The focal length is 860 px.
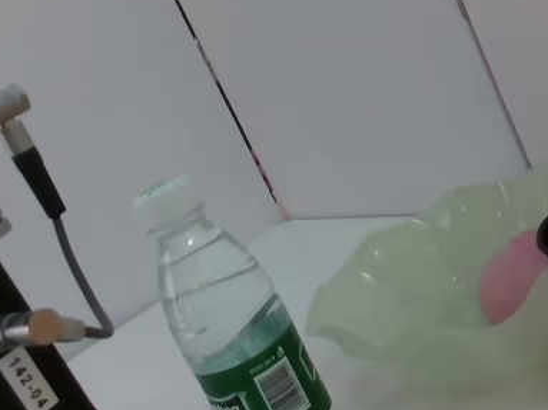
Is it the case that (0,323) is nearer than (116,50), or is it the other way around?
(0,323)

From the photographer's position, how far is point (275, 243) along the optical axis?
3.078ft

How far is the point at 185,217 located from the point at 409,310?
19.6cm

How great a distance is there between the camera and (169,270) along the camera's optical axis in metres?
0.45

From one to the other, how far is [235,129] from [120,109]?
134 mm

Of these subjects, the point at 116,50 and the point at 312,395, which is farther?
the point at 116,50

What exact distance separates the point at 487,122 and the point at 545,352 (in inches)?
10.19

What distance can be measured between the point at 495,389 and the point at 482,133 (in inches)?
10.42

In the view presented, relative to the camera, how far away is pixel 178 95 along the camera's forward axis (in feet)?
3.12

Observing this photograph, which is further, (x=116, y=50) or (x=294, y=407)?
(x=116, y=50)

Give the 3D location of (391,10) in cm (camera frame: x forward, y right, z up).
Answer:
(69.0, 9.4, 15.7)

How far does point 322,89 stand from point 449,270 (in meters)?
0.29

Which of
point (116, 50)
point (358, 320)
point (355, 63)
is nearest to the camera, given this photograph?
point (358, 320)

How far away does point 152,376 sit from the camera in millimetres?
730

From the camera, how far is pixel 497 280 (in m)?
0.49

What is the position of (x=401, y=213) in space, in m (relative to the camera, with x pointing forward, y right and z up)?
(0.821, 0.121, -0.008)

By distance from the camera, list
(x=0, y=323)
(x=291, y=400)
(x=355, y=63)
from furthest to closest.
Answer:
(x=355, y=63)
(x=291, y=400)
(x=0, y=323)

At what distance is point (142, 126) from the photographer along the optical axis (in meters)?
0.93

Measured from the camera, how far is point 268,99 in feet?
2.98

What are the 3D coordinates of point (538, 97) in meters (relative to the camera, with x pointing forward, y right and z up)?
(0.614, 0.190, 0.077)

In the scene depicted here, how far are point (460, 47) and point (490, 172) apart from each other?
0.357 ft

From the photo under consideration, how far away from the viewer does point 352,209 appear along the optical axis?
889mm

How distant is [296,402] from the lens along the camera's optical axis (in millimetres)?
454
